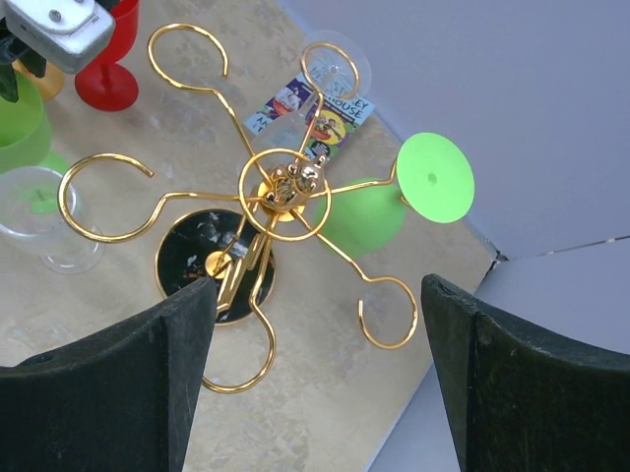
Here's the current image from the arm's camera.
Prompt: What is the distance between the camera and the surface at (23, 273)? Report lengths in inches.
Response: 17.0 in

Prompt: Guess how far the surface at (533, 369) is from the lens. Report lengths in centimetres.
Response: 7.3 cm

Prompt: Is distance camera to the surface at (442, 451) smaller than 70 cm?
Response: yes

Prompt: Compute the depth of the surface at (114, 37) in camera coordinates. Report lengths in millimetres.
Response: 391 mm

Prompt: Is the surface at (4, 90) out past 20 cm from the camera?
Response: yes

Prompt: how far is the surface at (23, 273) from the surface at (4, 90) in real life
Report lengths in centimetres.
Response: 21.8 cm

